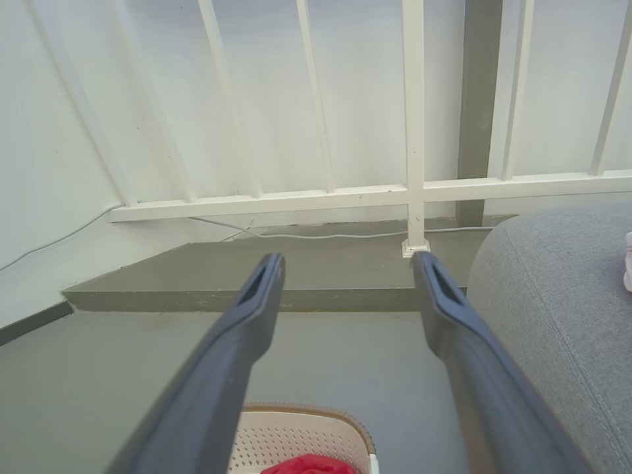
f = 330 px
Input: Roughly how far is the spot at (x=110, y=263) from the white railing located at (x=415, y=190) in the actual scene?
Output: It comes to 91.4 centimetres.
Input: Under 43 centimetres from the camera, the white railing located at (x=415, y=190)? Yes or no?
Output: no
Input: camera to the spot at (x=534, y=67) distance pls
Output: I'd estimate 75.8 centimetres.
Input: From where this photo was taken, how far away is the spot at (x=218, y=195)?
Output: The spot at (x=218, y=195) sits about 112.8 centimetres away.
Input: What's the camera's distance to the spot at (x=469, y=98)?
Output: Roughly 78.0 centimetres from the viewpoint.
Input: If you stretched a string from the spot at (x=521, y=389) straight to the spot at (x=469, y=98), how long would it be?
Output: Estimated: 88.4 centimetres.
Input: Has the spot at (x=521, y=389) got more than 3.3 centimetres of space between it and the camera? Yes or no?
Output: yes
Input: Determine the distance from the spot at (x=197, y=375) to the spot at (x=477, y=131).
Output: Close to 92.4 centimetres.
